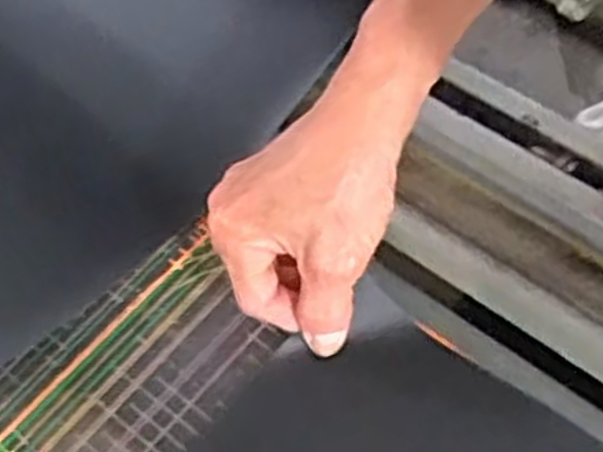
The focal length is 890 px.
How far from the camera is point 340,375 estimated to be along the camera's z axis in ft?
1.515

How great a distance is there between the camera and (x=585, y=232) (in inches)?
20.40

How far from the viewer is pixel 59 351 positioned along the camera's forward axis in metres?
0.439

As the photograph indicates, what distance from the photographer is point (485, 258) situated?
1.714ft

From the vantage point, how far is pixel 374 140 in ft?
1.366

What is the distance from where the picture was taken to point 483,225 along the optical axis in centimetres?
53.0

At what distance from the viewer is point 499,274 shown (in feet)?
1.707

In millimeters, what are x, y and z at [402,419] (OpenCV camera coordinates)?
(45, 95, 463)

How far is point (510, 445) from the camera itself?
46.5 cm

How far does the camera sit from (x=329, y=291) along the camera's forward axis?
0.435m

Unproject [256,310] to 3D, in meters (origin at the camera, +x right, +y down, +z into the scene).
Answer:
(-0.024, 0.042, 0.446)
